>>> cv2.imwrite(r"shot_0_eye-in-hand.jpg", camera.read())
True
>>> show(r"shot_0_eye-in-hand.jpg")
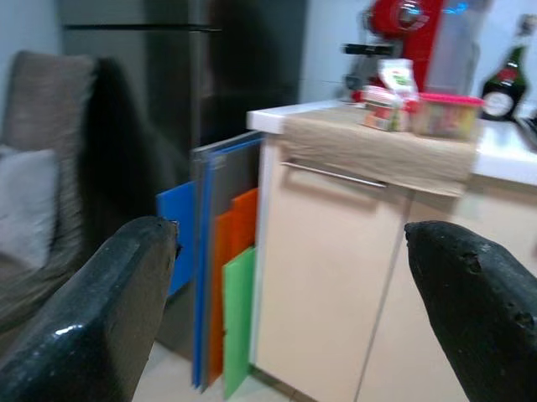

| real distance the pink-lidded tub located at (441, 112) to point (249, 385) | 34.6 inches |
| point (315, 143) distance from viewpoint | 25.1 inches |
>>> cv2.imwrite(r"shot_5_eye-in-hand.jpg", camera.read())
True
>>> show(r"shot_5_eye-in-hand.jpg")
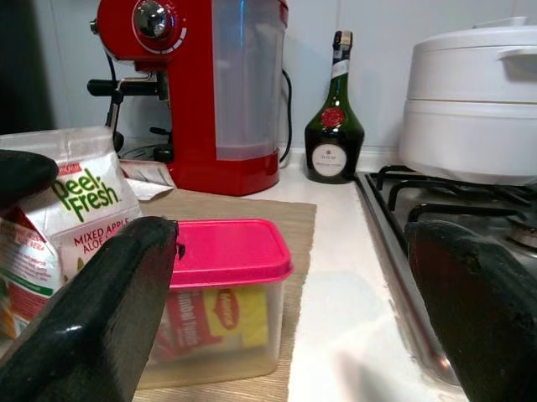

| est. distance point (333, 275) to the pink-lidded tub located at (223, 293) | 5.8 inches |
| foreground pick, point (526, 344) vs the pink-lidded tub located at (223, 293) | Point (526, 344) |
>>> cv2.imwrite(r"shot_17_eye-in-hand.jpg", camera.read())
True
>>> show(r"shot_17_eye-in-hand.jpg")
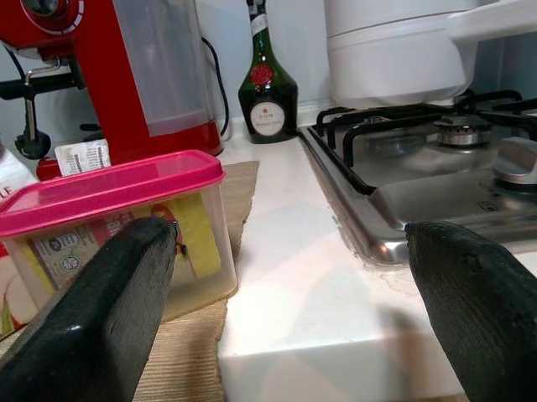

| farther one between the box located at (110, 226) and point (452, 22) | Point (452, 22) |
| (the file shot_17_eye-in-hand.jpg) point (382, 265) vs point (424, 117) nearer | Point (382, 265) |
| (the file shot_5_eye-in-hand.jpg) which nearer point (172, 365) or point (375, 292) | Point (172, 365) |
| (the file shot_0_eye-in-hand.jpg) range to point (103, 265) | 2.7 inches |
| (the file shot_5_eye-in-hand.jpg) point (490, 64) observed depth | 14.5 inches |
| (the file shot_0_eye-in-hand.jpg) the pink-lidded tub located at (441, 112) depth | 20.9 inches |
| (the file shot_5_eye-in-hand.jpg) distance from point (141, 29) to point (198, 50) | 2.9 inches |
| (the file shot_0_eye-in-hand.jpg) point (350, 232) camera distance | 26.5 inches |
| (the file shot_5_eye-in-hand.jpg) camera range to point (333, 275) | 11.1 inches |
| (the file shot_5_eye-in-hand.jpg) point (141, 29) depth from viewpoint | 16.8 inches |
